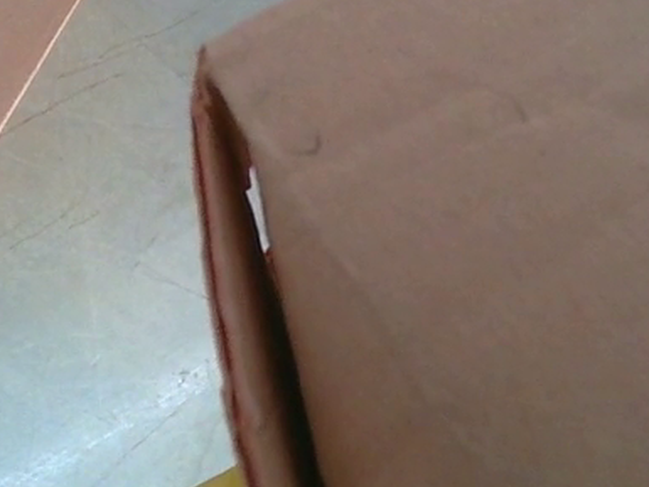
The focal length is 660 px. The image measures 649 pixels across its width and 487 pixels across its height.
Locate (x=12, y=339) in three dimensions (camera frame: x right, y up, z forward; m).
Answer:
(-0.100, -0.031, 0.216)

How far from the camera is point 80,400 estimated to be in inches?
9.19

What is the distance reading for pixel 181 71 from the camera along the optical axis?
23.0 centimetres

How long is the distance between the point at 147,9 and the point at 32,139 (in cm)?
5.7

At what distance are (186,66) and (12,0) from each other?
0.077 meters

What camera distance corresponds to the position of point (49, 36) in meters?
0.165

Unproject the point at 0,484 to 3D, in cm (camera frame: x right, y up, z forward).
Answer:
(-10.7, -8.0, 22.3)

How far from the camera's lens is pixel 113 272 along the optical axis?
0.231 metres

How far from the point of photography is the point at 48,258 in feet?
0.712

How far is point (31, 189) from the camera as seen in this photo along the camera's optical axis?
21.0cm

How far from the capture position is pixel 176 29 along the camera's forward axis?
8.89 inches

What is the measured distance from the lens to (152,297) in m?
0.242

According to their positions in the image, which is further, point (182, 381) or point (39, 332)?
point (182, 381)

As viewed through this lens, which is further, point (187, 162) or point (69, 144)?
point (187, 162)

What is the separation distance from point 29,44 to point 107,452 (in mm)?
149

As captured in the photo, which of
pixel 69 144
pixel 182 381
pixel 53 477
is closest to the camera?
pixel 69 144

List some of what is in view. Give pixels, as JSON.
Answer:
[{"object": "box wall", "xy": [272, 460]}]
